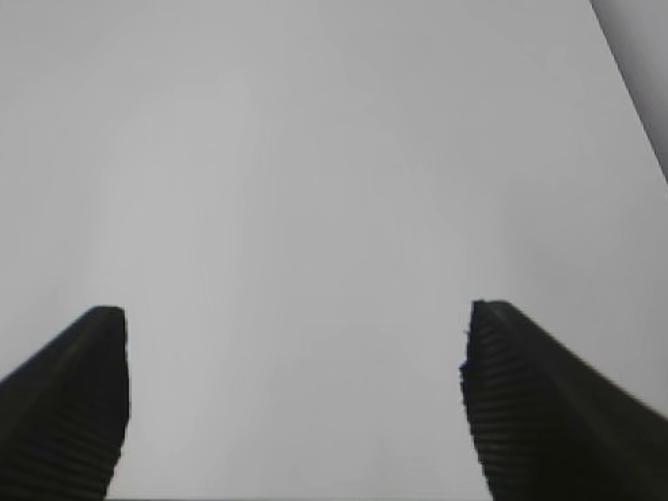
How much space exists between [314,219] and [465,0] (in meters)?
0.276

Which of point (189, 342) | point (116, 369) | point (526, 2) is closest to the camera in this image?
point (116, 369)

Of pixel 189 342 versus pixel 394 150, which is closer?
pixel 189 342

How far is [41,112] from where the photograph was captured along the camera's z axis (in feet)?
1.443

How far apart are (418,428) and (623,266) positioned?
0.183m

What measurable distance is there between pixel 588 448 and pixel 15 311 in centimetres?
35.0

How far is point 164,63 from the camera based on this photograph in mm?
481

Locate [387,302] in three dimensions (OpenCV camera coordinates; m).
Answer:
(0.032, 0.031, 0.402)

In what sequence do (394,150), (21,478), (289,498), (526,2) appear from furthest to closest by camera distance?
(526,2)
(394,150)
(289,498)
(21,478)

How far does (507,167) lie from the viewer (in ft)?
1.557

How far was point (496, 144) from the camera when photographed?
48.5 cm

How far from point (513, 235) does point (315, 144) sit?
0.480 feet

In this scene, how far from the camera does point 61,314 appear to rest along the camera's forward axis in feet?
1.204

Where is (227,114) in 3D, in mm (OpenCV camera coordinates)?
(-75, -96, 463)

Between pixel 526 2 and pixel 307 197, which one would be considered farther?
pixel 526 2

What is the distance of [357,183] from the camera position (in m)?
0.447

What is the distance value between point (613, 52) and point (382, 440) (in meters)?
0.432

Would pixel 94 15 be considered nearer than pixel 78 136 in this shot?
No

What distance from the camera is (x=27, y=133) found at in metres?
0.429

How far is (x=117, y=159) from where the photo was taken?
1.406 feet

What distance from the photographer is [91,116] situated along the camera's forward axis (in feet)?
1.456

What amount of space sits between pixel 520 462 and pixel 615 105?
1.604 feet

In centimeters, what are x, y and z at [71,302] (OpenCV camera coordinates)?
(-14.7, 2.9, 37.2)
